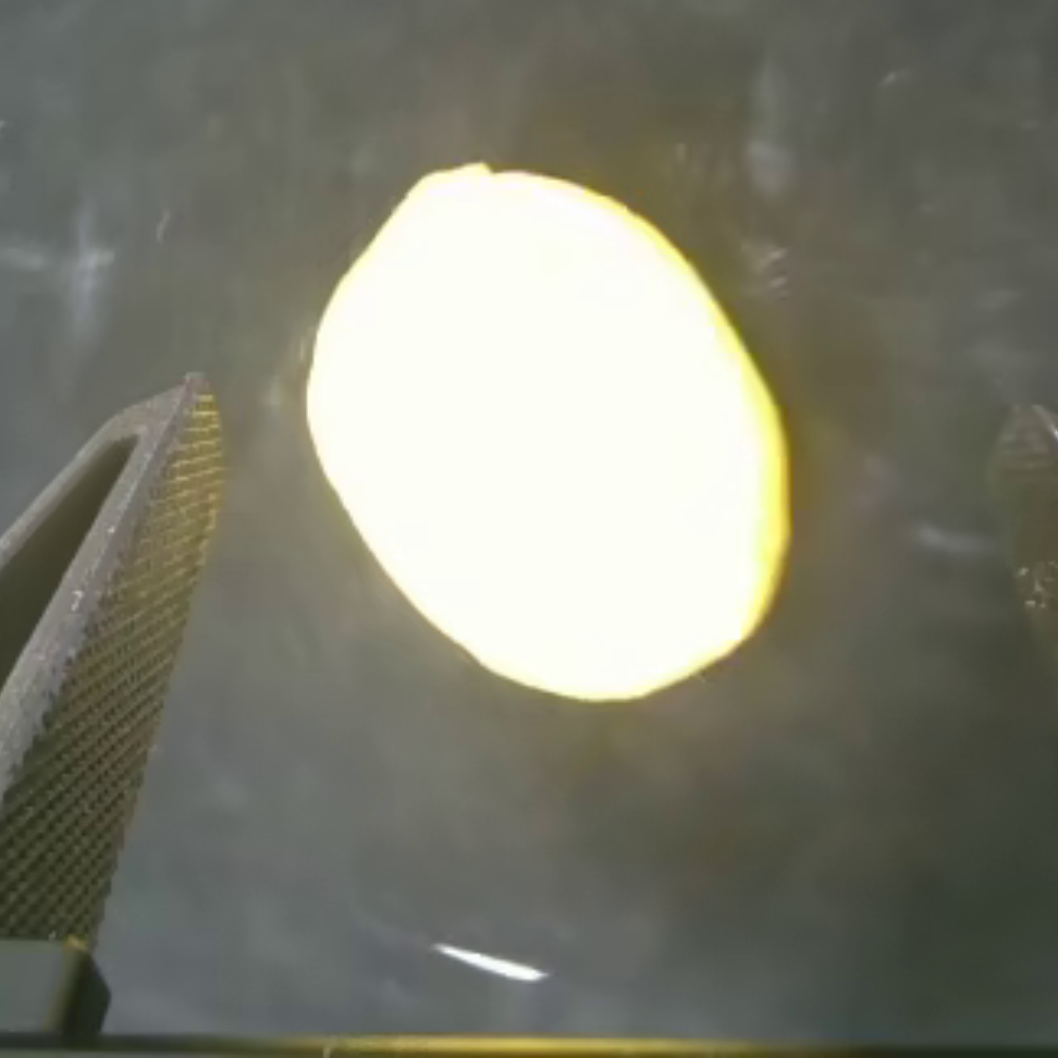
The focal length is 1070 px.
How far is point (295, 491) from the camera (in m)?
0.20
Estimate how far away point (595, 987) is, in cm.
23.4
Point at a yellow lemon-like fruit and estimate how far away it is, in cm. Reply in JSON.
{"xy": [543, 419], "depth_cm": 14.0}
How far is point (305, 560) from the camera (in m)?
0.20
